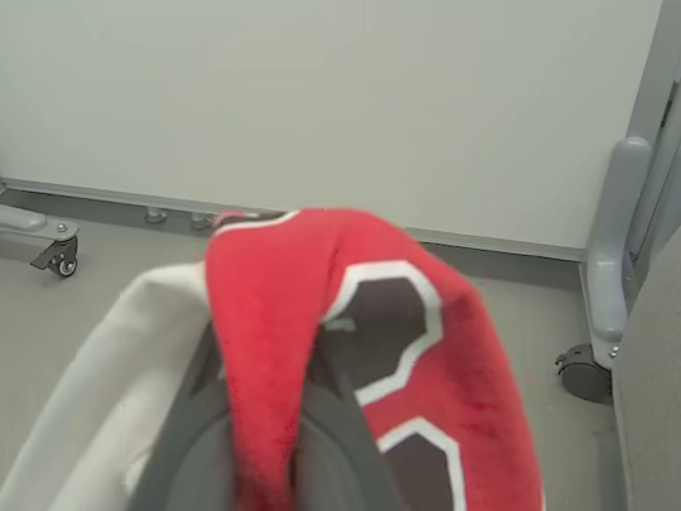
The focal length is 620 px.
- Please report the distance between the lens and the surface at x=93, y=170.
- Approximately 95.7 cm
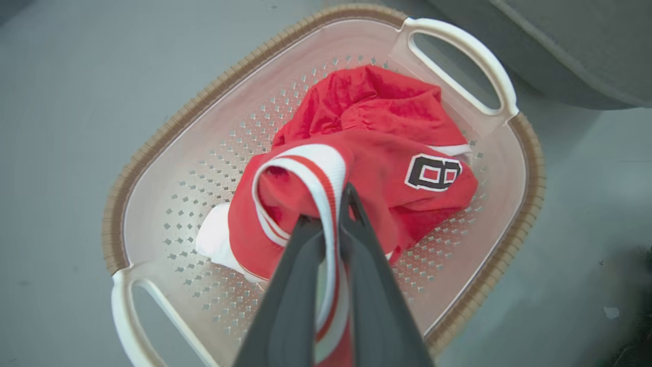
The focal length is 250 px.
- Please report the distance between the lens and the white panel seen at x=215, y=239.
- Approximately 23.0 cm
